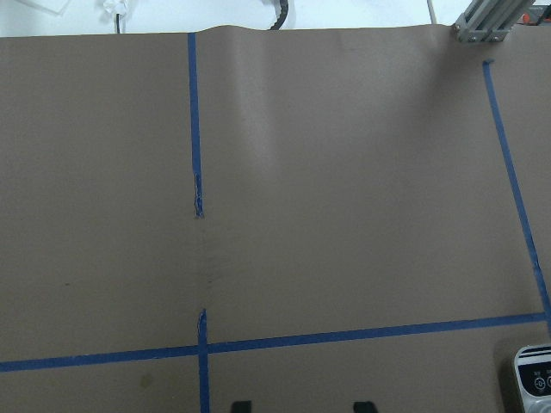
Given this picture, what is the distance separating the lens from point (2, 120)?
48.4cm

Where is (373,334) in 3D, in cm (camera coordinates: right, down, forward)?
(10.9, 14.0, 44.8)

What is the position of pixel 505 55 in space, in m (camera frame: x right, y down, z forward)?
(0.323, -0.216, 0.561)

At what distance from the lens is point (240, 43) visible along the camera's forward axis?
53.6cm

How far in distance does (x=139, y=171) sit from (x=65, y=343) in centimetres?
20.5

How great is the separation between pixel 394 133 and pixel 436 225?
0.422 ft

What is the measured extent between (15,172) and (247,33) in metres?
0.338

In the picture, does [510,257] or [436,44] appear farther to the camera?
[436,44]

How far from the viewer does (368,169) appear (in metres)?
0.502

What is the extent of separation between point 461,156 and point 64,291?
1.645ft

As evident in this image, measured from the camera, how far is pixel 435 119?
0.527m

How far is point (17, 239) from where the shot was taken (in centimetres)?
44.8

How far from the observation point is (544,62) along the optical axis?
562 mm

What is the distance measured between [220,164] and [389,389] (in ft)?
1.046

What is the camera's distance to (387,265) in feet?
1.543

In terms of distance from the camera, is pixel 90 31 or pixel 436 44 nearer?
pixel 436 44

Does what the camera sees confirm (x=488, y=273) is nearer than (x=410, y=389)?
No

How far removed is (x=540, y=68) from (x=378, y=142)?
269 millimetres

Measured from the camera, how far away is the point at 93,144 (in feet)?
1.588

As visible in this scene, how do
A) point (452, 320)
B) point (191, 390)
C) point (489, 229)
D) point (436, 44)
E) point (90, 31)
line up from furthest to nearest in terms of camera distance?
point (90, 31) → point (436, 44) → point (489, 229) → point (452, 320) → point (191, 390)

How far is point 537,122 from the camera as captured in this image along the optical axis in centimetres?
53.5

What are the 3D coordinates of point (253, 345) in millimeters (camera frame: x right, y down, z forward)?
(-24, 149, 436)

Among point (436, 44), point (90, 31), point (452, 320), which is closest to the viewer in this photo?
point (452, 320)
